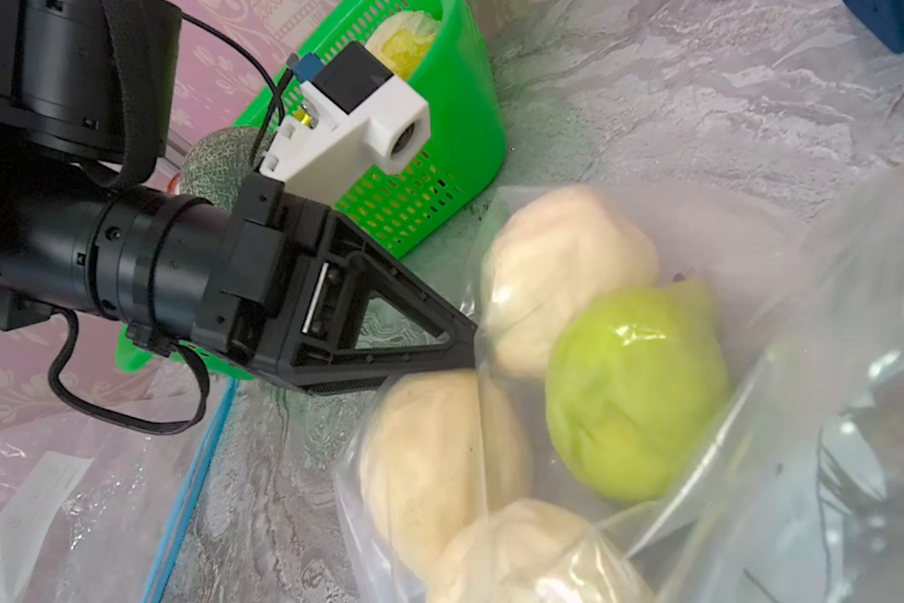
For the green fruit, the width is 7 centimetres.
Of the green fruit and the green basket, nearest the camera position is the green fruit.
